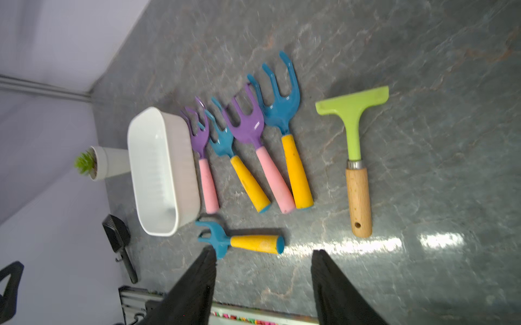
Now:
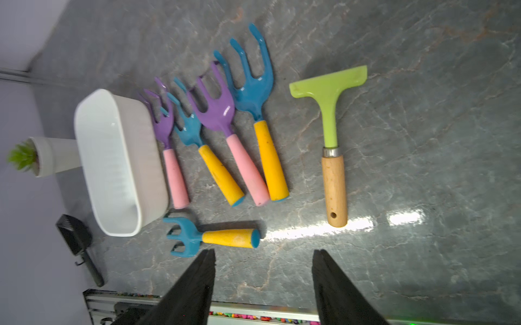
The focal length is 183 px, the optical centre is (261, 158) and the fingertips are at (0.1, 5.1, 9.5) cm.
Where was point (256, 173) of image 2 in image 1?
[282, 183]
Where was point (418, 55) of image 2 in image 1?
[440, 74]
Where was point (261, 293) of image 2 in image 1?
[284, 301]
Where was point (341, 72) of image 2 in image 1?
[363, 92]
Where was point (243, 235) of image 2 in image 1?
[269, 241]
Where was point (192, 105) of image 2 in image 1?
[226, 121]
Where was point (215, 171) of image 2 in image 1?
[244, 179]
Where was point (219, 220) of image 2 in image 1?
[246, 226]
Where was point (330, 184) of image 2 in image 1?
[354, 194]
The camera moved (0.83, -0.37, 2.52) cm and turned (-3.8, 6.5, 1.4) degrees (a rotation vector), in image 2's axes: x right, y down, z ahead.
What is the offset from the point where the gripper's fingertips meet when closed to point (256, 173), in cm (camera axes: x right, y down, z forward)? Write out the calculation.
Same point in image 1: (282, 183)
Lens distortion: small
With the camera's turn undone = (282, 183) rotated by (3.8, -6.5, -1.4) degrees = (262, 170)
Parallax in x = 262 - 256 = 6 px, too small to triangulate
Estimated depth ~ 25.3 cm
Right of the camera = (x - centre x) * depth / focal length = (256 - 261) * 25.3 / 183 = -0.7 cm
Down from the camera = (y - centre y) * depth / focal length = (173 - 158) * 25.3 / 183 = 2.1 cm
From the fingertips = (right, down, depth) - fingertips = (-0.7, 2.1, 25.3) - (0.1, 5.1, 9.5) = (-0.8, -3.0, 15.8) cm
Between the fingers? no
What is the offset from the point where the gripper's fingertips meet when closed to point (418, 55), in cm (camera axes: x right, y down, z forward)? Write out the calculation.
Same point in image 1: (440, 74)
Lens distortion: small
With the camera's turn undone = (440, 74) rotated by (3.8, -6.5, -1.4) degrees = (406, 64)
Parallax in x = 406 - 418 = -12 px
Pixels from centre = 406 - 261 = 145 px
Depth = (focal length * move right - pixels from centre * move ahead) / parallax = (183 * 0.83 - 145 * 2.52) / (-12) = (151.89 - 365.4) / (-12) = -213.51 / (-12) = 17.8 cm
Right of the camera ~ 15.3 cm
Down from the camera ~ -9.4 cm
From the fingertips = (right, down, depth) - fingertips = (15.3, -9.4, 17.8) - (0.1, 5.1, 9.5) = (15.2, -14.5, 8.3) cm
Between the fingers? no
